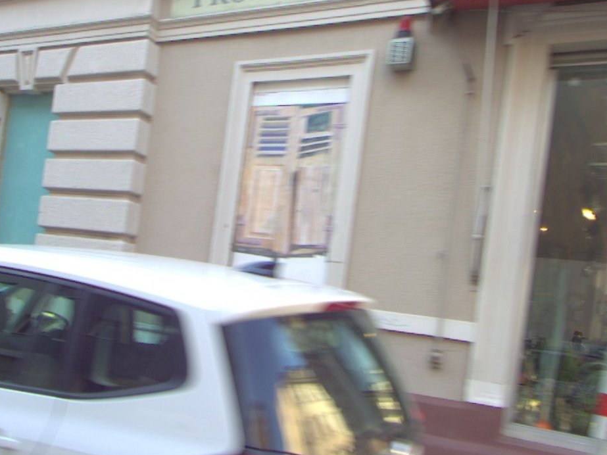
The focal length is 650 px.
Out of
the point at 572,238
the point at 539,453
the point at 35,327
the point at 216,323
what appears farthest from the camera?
the point at 572,238

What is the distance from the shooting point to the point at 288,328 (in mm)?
2145

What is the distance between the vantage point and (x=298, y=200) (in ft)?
20.1

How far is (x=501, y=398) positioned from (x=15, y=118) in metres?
6.29

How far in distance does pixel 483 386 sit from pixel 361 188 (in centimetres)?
187

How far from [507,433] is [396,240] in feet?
5.68

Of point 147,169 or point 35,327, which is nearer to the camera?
point 35,327

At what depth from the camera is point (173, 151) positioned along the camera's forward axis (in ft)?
22.0

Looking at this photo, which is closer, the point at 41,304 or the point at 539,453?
the point at 41,304

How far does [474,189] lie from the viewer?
5.49m

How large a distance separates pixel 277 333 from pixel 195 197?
4549 mm

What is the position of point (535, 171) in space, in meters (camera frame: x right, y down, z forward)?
(1.78, -0.40, 5.47)

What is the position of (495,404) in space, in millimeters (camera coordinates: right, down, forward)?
(1458, 1315, 5143)

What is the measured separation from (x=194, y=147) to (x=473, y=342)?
321 centimetres

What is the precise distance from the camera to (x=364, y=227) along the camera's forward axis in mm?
5784

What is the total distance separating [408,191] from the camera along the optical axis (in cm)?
569

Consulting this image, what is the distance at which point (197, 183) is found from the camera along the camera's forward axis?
6546mm

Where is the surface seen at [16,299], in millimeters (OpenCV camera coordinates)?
(-1134, 267, 2424)

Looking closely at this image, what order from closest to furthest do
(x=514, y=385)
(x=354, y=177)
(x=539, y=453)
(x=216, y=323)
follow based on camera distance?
(x=216, y=323) < (x=539, y=453) < (x=514, y=385) < (x=354, y=177)

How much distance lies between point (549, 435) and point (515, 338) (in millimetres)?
777

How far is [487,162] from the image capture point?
548 cm

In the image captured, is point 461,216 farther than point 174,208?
No

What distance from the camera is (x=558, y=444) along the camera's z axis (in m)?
5.21
